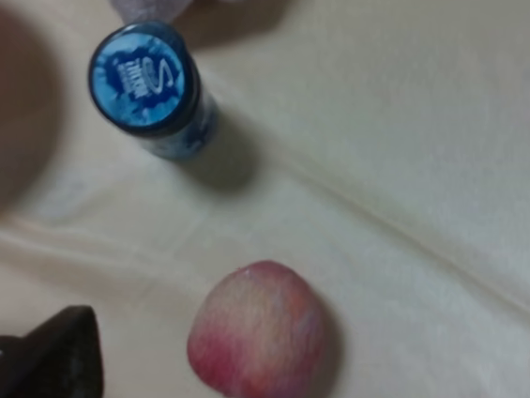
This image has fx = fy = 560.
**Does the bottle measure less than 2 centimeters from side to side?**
No.

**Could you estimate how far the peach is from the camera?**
26.4 centimeters or so.

